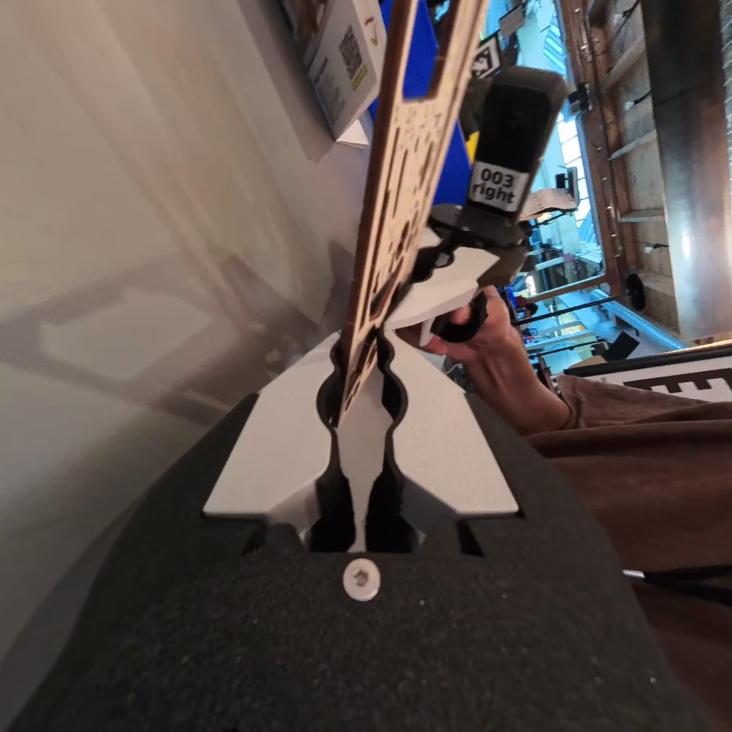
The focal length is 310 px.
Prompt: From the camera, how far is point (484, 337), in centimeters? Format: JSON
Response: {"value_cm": 28.6}

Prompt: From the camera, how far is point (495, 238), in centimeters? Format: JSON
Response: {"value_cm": 21.1}

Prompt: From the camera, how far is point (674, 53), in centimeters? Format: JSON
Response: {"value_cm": 280.0}

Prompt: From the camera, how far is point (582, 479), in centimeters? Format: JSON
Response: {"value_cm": 29.9}

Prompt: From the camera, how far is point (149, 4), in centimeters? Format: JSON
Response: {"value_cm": 13.3}

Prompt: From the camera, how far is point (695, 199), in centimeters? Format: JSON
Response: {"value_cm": 311.0}

